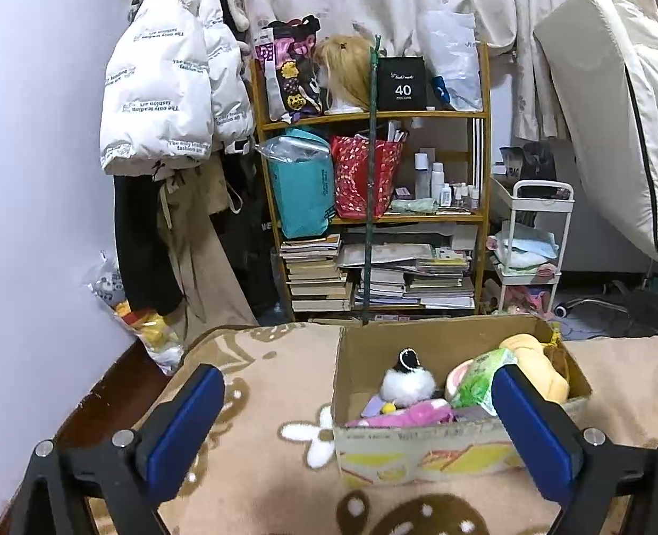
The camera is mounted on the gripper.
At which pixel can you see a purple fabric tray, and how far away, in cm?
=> I'd need a view that shows the purple fabric tray, and this one doesn't.
Point to the bookshelf, then give the depth in cm.
=> column 421, row 218, 96.9 cm
Is the gap between the camera and the spot at pixel column 496, row 95 smaller than 160 cm? (yes/no)
=> yes
What depth does the camera see the box at column 416, row 445 at?
=> 23.7 cm
Can the camera see the tan blanket right now? (yes/no)
=> yes
